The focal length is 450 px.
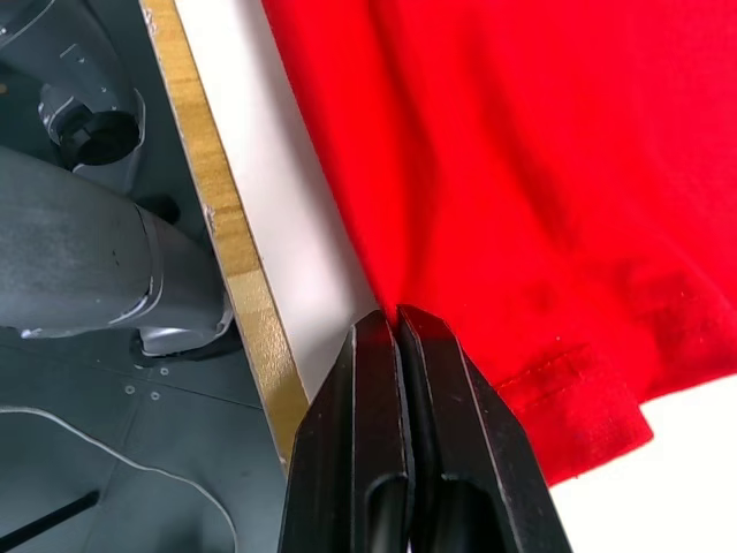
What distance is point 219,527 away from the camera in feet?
2.385

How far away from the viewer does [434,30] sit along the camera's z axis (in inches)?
4.59

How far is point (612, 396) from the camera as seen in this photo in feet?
0.311

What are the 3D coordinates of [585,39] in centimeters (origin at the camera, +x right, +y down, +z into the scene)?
(5.9, -6.4, 12.3)

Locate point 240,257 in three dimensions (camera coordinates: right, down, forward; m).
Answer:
(-0.031, -0.004, 0.107)

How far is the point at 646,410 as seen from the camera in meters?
0.099

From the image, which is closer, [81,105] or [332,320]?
[332,320]

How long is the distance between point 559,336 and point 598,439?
0.022 m

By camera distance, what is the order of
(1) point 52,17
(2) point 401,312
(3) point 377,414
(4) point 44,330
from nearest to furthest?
(3) point 377,414
(2) point 401,312
(4) point 44,330
(1) point 52,17

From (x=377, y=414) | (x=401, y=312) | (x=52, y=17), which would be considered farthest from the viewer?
(x=52, y=17)

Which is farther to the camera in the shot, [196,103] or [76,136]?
[76,136]

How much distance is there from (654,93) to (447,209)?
72 millimetres

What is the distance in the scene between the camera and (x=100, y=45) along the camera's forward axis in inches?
17.56

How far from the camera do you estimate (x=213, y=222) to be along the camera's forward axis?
10.8 centimetres

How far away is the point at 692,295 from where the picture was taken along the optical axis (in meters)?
0.103

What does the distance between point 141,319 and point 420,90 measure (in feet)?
0.947

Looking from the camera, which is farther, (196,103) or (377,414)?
(196,103)

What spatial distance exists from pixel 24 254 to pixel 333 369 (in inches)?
8.70

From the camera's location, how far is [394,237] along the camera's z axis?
0.337 feet

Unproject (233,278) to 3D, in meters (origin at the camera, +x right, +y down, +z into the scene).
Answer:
(-0.032, 0.001, 0.105)

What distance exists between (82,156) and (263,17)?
22.15 inches

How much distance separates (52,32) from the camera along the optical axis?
398 millimetres

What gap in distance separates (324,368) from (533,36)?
0.102 m
